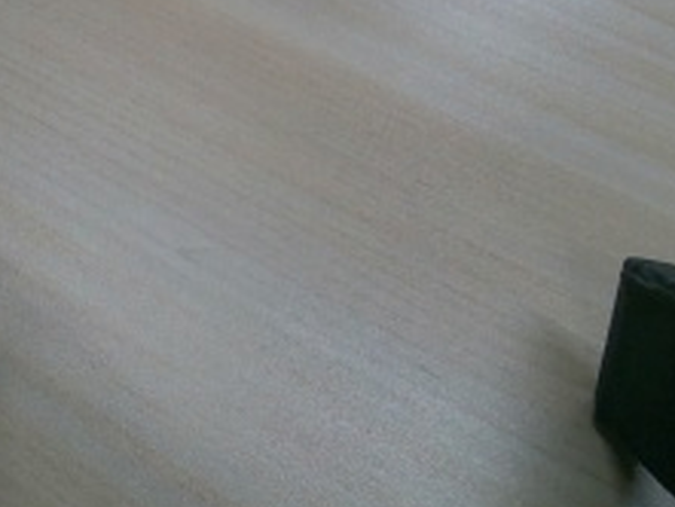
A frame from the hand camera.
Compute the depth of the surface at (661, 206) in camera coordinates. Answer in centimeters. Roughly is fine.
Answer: 13 cm
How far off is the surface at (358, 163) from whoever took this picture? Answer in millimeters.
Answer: 122 mm
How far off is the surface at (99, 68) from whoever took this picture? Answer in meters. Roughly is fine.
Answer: 0.12 m
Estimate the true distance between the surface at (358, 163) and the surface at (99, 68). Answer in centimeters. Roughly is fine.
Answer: 5 cm
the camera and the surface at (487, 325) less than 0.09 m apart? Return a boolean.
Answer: False
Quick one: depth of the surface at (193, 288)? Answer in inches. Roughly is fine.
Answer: 4 in
